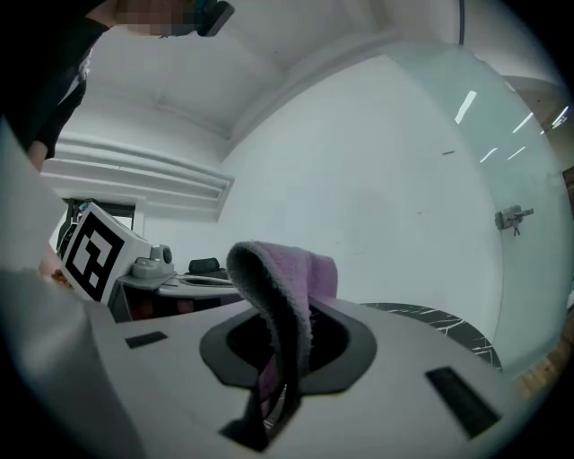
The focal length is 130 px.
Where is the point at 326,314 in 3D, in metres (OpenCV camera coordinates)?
(0.021, 0.050, 0.071)

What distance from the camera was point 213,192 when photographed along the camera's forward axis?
165.5 centimetres

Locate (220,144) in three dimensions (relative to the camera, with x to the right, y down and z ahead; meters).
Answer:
(-1.149, -1.372, 1.863)

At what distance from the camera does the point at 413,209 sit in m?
0.540

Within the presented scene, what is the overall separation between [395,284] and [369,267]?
6.33 inches

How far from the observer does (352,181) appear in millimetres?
742

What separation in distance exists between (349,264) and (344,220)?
26.2 centimetres

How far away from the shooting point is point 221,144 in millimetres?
1876

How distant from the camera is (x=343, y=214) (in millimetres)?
773

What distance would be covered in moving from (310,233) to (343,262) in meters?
0.277

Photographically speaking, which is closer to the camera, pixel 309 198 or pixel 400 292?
pixel 400 292

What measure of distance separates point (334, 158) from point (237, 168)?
1203 millimetres

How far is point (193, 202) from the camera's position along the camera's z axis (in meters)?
1.490

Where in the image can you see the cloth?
[291,270]

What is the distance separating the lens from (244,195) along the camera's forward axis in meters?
1.361

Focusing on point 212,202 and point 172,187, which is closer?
point 172,187

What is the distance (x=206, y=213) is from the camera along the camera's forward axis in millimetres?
1633

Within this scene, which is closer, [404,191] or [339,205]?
[404,191]
